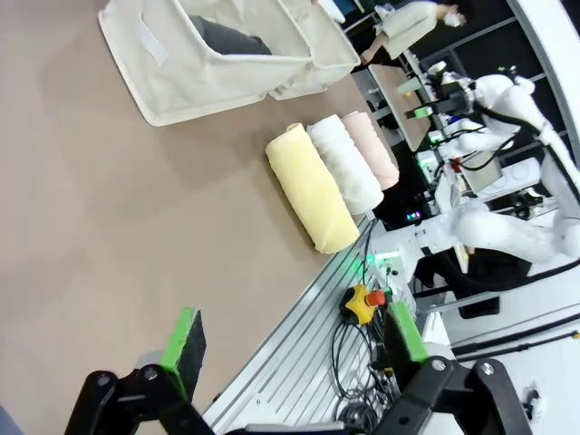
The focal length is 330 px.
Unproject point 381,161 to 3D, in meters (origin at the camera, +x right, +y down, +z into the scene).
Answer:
(0.235, -0.155, 0.804)

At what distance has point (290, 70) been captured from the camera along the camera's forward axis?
48.6 centimetres

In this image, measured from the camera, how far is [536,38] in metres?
2.788

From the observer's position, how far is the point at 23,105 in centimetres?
25.3

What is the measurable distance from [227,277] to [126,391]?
32.2 cm

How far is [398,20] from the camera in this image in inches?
74.00

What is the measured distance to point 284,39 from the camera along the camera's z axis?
0.526 meters

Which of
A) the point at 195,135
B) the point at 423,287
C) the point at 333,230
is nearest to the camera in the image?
the point at 195,135

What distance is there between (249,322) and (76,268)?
22.6 centimetres

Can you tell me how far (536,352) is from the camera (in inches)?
86.10

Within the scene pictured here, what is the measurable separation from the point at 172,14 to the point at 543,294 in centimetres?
328.5

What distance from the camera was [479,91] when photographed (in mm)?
733

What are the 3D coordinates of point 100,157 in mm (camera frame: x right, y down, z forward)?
(-210, -73, 319)

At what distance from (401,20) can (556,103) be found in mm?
3009

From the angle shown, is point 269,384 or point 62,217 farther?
point 269,384

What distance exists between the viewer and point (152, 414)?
8.8 centimetres

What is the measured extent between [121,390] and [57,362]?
21.6 cm

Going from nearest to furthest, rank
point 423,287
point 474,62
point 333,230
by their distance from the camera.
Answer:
point 333,230 < point 423,287 < point 474,62

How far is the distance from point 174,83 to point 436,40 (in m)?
4.382

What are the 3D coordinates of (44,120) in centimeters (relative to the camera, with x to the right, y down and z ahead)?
(-26.3, -11.1, 27.2)

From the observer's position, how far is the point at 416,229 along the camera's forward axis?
97.2 centimetres

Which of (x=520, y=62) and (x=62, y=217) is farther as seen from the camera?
(x=520, y=62)

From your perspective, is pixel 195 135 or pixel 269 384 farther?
pixel 269 384
